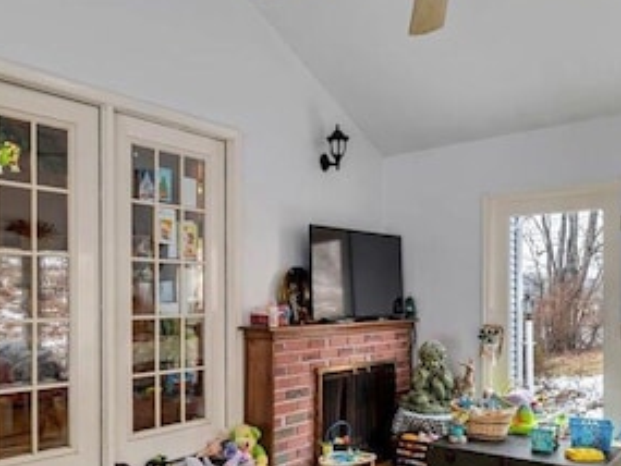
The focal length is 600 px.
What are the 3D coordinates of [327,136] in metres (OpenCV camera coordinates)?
(0.12, -0.67, 4.39)

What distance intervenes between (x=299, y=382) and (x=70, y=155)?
181cm

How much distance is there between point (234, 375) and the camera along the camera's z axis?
349 cm

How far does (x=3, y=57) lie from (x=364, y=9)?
2.04 metres

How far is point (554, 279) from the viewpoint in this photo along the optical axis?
4173mm

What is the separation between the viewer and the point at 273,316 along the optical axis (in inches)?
138

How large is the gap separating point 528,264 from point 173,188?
256 centimetres

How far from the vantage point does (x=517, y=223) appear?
4.40m

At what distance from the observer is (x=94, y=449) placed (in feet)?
9.28

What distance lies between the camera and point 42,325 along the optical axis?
272 cm

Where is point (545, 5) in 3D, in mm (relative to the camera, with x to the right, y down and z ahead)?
(1268, -1204, 3402)

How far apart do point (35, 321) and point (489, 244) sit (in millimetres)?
3130

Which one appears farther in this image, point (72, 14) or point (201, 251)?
point (201, 251)

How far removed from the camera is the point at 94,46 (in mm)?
2988

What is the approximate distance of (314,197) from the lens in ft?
13.8

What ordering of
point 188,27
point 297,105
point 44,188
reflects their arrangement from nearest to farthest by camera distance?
point 44,188 < point 188,27 < point 297,105

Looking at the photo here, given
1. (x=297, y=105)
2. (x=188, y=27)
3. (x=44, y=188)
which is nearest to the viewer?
(x=44, y=188)

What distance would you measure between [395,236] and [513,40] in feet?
5.49

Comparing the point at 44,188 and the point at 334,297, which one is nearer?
the point at 44,188

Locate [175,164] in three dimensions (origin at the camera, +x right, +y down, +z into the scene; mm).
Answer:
(-760, -365, 3393)

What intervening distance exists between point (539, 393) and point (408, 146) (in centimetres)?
210

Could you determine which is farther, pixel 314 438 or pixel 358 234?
pixel 358 234

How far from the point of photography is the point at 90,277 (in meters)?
2.89
